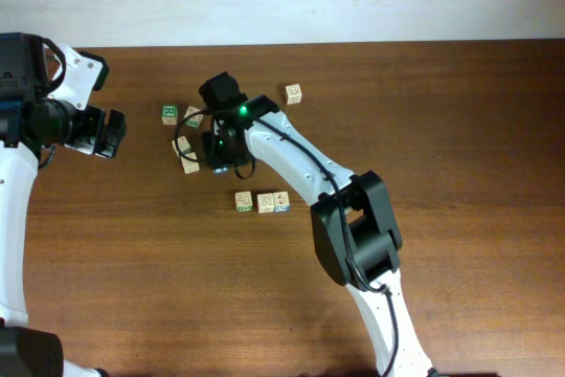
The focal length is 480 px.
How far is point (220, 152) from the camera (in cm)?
85.9
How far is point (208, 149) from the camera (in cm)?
86.7
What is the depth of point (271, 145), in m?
0.650
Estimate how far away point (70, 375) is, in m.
0.580
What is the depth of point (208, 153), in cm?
86.6
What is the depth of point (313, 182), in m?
0.589
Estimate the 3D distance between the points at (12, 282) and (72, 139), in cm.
26.3
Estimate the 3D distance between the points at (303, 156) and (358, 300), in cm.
20.2
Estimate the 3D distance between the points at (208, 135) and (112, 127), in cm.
24.2
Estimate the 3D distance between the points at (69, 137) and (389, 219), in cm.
42.3
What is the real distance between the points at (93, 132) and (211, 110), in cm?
21.8
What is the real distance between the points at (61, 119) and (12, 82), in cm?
8.0
